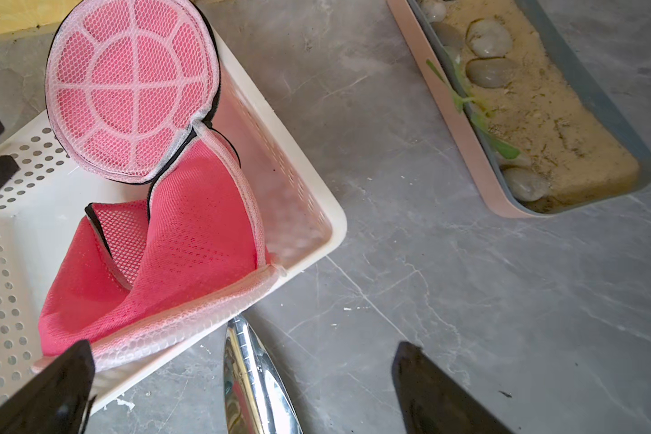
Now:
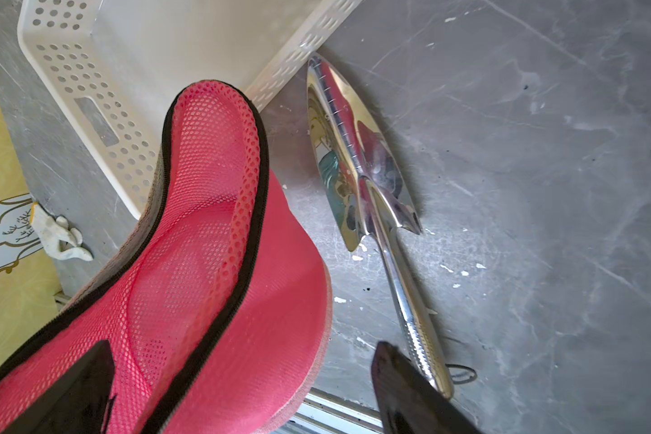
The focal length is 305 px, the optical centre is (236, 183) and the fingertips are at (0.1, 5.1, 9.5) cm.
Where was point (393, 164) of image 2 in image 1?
out of view
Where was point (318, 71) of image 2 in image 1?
[237, 327]
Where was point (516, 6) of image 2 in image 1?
[390, 314]
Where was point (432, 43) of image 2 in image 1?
[335, 324]
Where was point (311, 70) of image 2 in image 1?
[232, 325]
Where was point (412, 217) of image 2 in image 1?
out of view
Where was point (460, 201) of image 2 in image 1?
out of view
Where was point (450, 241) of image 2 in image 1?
out of view
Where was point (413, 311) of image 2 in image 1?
out of view
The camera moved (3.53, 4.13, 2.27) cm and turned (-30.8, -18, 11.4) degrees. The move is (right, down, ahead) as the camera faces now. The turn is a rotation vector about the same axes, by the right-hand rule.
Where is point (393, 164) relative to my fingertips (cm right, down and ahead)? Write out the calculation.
Same point in image 1: out of view, so can't triangulate
Estimated depth ≈ 24.9 cm
Right of the camera = (x - centre x) × depth / focal length = (393 - 236) × 24.9 / 305 = 12.8 cm
Down from the camera = (y - centre y) × depth / focal length = (164 - 183) × 24.9 / 305 = -1.6 cm
Offset = (right, down, depth) - fingertips = (12.8, -1.6, 24.9) - (0.1, 5.1, 9.5) = (12.7, -6.7, 15.4) cm
Between the fingers? no
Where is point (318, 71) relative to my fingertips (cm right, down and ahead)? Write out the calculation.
Same point in image 1: (237, 327)
Lens distortion: small, but non-square pixels can throw off triangulation
Estimated depth ≈ 25.5 cm
Right of the camera ≈ 6.8 cm
Down from the camera ≈ -8.8 cm
Offset = (right, down, depth) - fingertips = (6.8, -8.8, 25.5) - (0.1, 5.1, 9.5) = (6.7, -13.9, 16.0) cm
Between the fingers? no
